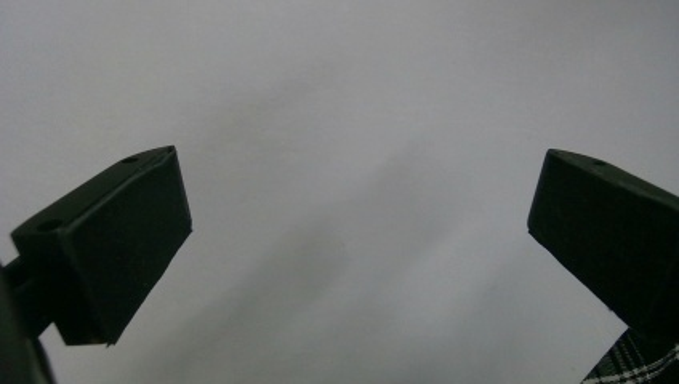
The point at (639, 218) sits 0.064 m from the camera.
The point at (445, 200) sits 0.165 m from the camera.
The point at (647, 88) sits 0.198 m from the camera.
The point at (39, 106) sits 0.167 m from the camera.
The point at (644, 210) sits 0.063 m from the camera.
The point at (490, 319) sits 0.146 m from the camera.
